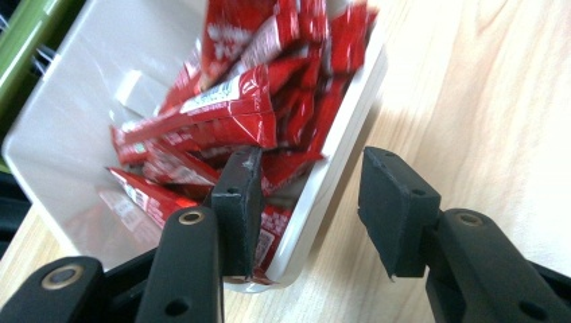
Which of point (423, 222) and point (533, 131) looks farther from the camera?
point (533, 131)

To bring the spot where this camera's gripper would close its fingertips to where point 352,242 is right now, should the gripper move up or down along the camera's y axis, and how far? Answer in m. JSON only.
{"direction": "down", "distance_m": 0.037}

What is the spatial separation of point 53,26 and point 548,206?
0.259 m

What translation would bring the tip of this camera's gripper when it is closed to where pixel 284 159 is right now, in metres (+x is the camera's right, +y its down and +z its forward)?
(-0.010, -0.008, 0.001)

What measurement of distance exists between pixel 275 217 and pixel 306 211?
0.012m

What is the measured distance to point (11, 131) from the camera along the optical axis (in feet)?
0.506

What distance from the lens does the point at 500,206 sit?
0.430 feet

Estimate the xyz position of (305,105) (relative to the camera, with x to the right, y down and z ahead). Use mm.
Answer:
(8, -23, 117)

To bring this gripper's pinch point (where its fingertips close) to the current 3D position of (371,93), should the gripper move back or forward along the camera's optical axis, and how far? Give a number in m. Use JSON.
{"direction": "forward", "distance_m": 0.022}

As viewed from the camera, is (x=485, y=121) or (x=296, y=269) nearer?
(x=296, y=269)

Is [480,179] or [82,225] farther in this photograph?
[480,179]

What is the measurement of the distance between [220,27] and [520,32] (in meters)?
0.155

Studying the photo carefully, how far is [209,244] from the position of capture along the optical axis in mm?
62

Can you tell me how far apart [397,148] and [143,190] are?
0.143 metres

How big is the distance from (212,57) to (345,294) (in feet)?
0.436

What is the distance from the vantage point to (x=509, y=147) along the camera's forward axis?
137mm

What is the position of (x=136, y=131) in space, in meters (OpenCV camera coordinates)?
(-0.081, -0.017, 0.158)

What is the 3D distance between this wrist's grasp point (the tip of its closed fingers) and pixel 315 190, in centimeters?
0.5

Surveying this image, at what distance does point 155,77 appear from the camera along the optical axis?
20.5cm

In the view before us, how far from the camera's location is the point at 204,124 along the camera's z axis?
120 mm

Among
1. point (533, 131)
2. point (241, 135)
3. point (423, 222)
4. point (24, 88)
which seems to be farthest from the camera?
point (24, 88)

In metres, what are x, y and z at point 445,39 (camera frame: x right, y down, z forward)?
(0.096, -0.073, 0.174)

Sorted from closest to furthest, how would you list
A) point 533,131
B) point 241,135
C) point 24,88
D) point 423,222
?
1. point 423,222
2. point 241,135
3. point 533,131
4. point 24,88

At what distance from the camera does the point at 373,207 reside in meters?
0.092

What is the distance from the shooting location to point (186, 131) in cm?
13.0

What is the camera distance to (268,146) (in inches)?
4.01
